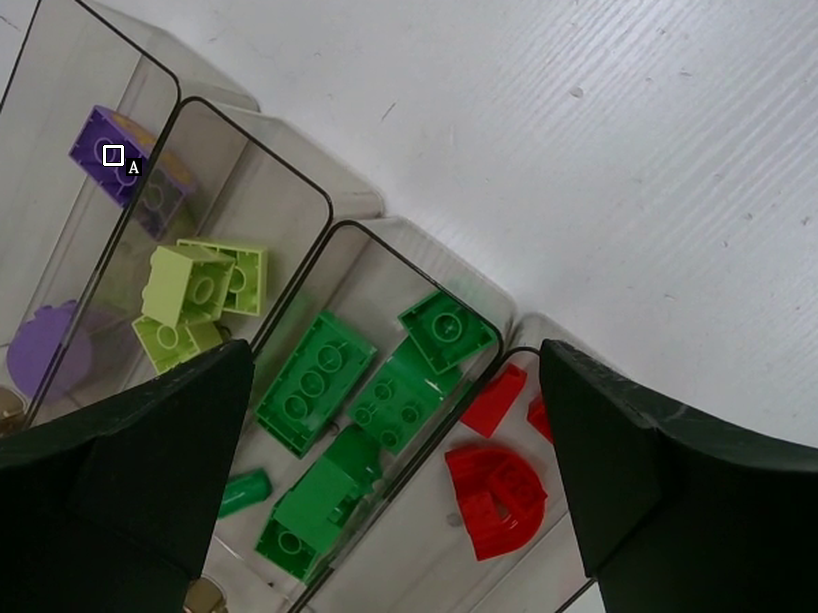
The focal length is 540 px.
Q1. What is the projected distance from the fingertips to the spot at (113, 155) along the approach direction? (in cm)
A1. 13.9

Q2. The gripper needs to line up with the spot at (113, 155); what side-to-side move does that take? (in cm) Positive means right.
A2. -14.3

